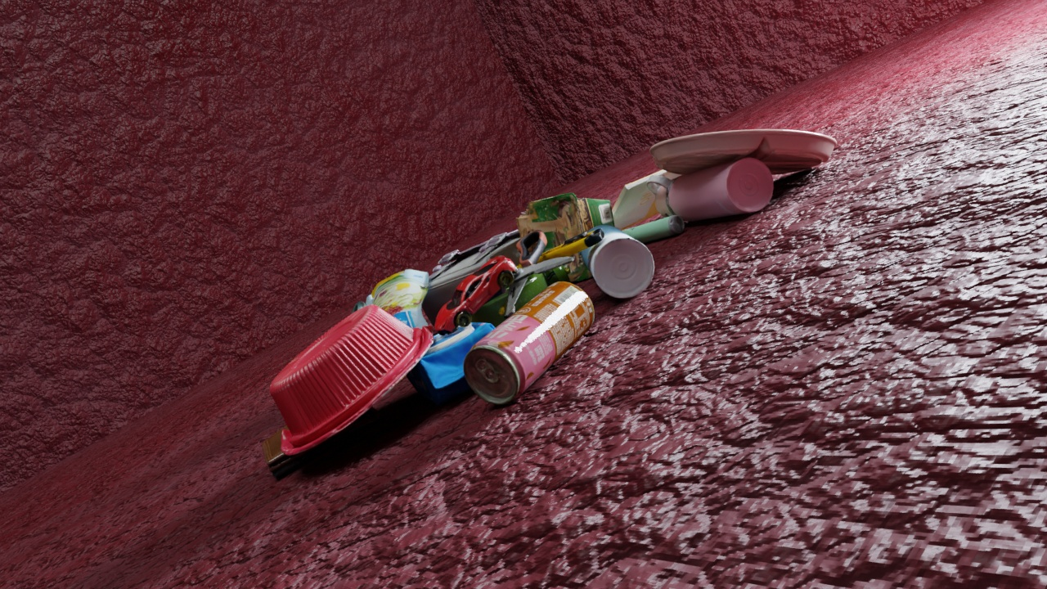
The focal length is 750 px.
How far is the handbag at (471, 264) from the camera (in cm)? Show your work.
Edge pixels: (422, 304), (519, 235)
Actual size across the view ≈ 18.2 cm
Apparent size = sqrt((519 - 422)^2 + (304 - 235)^2) = 119 px
Depth = focal length * actual size / apparent size = 750 * 18.2 / 119 = 114.7 cm
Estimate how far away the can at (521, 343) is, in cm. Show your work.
Edge pixels: (475, 393), (582, 289)
Actual size across the view ≈ 13.4 cm
Apparent size = sqrt((582 - 475)^2 + (393 - 289)^2) = 149 px
Depth = focal length * actual size / apparent size = 750 * 13.4 / 149 = 67.4 cm
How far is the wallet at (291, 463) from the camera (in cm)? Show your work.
Edge pixels: (271, 473), (374, 408)
Actual size across the view ≈ 13.3 cm
Apparent size = sqrt((374 - 271)^2 + (473 - 408)^2) = 122 px
Depth = focal length * actual size / apparent size = 750 * 13.3 / 122 = 81.8 cm
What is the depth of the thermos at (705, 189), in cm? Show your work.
Edge pixels: (656, 207), (772, 180)
Actual size across the view ≈ 15.5 cm
Apparent size = sqrt((772 - 656)^2 + (207 - 180)^2) = 119 px
Depth = focal length * actual size / apparent size = 750 * 15.5 / 119 = 97.7 cm
